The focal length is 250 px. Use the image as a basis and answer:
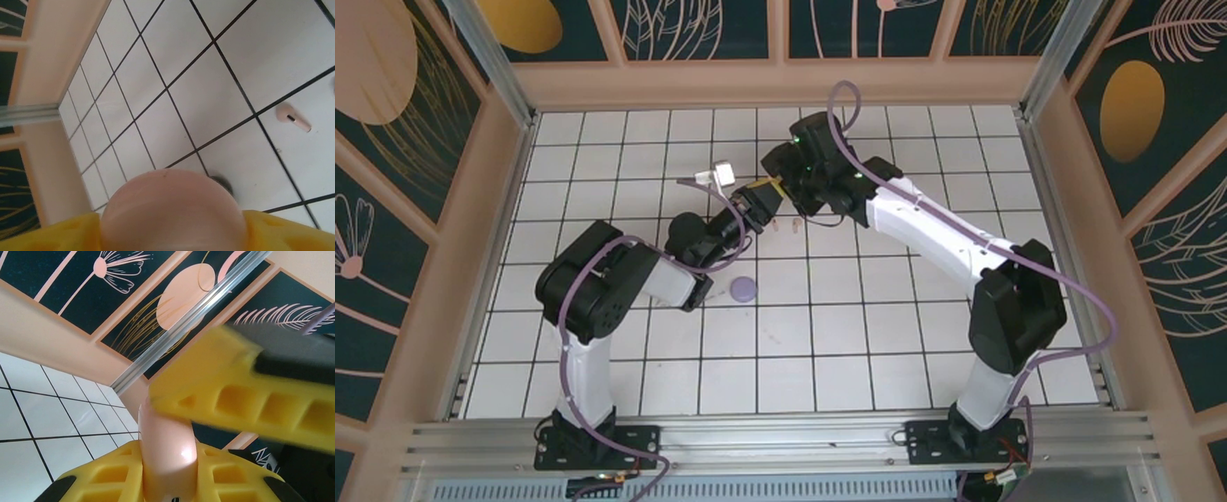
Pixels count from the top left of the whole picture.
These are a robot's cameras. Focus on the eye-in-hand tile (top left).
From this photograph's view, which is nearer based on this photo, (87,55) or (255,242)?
(255,242)

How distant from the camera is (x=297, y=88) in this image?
233 millimetres

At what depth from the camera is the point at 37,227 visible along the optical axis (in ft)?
1.928

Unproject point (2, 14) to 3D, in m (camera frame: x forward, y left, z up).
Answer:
(0.411, 0.275, 0.185)

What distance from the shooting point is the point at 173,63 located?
34.4 centimetres

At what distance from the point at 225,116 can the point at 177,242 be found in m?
0.233

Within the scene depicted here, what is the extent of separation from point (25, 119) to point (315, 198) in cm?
70.6

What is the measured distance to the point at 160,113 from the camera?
1.242 feet

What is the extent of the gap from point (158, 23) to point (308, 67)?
0.696ft

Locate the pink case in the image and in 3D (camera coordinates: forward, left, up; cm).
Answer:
(172,225), at (7.7, -0.2, -3.2)

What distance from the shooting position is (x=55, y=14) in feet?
1.483

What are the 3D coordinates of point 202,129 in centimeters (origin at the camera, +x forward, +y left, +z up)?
(32.2, -4.6, -0.5)

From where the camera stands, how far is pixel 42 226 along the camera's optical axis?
594 millimetres

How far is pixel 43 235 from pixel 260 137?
0.785ft

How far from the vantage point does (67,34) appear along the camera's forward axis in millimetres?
504

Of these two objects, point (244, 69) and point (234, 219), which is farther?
point (244, 69)

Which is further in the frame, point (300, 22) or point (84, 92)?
point (84, 92)

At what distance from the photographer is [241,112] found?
10.96 inches
